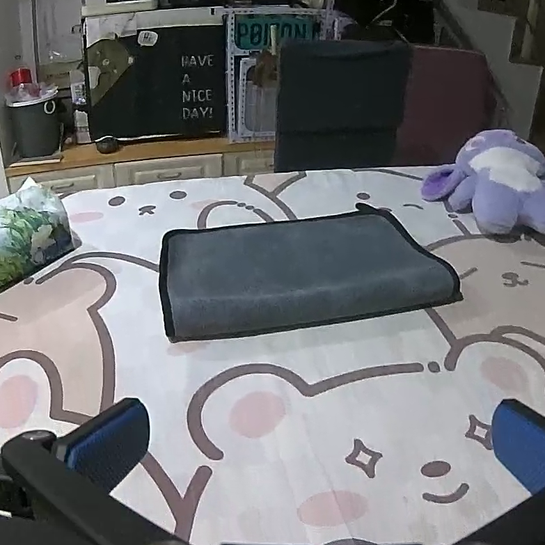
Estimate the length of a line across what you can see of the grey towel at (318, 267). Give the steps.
Physical size ~ 30.6 cm
Edge pixels: (158, 290), (430, 252)
Size in the image = sqrt((430 - 158)**2 + (290 - 252)**2) = 275 px
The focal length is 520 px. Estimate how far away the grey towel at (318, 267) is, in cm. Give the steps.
Depth = focal length * physical size / size in the image = 520 * 30.6 / 275 = 57.9 cm
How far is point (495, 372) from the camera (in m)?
0.466
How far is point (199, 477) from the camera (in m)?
0.356
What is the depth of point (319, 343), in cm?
48.4
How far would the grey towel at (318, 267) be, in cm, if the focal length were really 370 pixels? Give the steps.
Depth = focal length * physical size / size in the image = 370 * 30.6 / 275 = 41.2 cm
